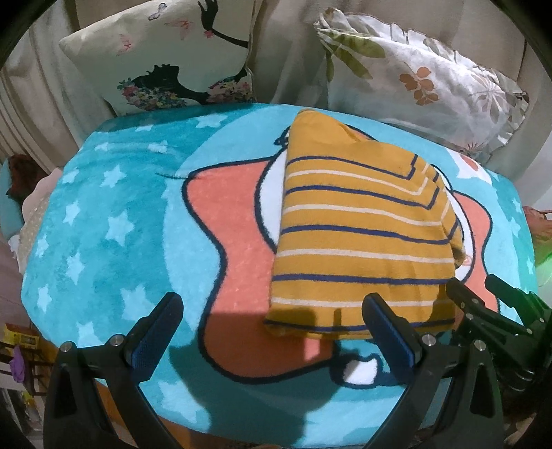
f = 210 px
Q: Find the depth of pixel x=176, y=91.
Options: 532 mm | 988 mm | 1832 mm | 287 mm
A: 287 mm
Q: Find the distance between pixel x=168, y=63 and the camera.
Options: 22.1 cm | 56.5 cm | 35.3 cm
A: 22.1 cm
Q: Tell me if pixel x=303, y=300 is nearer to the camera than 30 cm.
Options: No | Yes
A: Yes
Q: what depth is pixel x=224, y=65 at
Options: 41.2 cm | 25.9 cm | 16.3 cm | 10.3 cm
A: 25.9 cm
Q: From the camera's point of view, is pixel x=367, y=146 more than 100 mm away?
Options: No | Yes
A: Yes
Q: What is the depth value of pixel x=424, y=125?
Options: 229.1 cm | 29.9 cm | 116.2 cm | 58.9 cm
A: 29.9 cm
